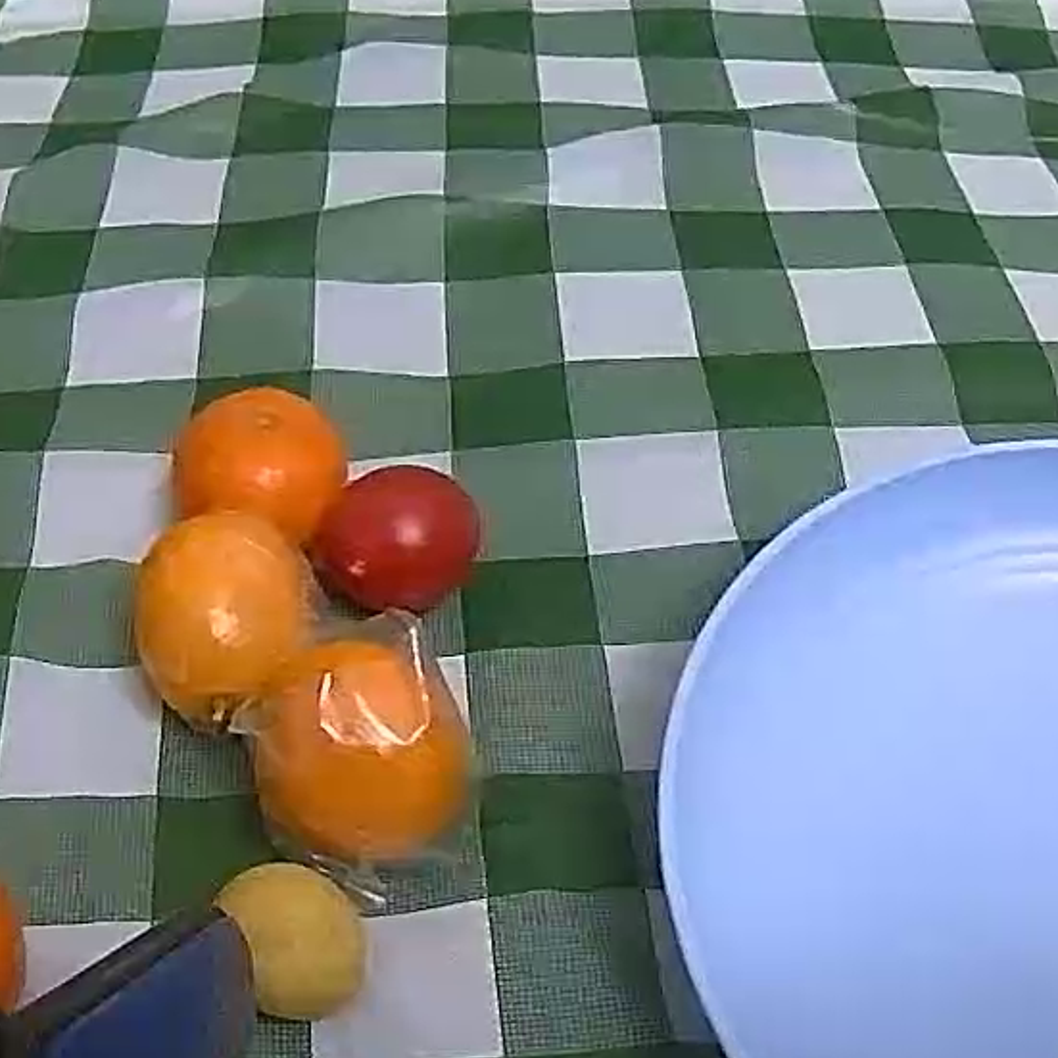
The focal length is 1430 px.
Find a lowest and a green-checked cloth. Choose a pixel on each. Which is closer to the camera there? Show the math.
Lowest: at (358, 774), depth ≈ 22.7 cm
Green-checked cloth: at (765, 66), depth ≈ 44.0 cm
Depths: 22.7 < 44.0
Answer: lowest
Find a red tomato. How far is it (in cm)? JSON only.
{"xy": [402, 538], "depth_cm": 27.7}
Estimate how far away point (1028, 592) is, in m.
0.29
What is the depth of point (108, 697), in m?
0.26
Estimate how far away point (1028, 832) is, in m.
0.26
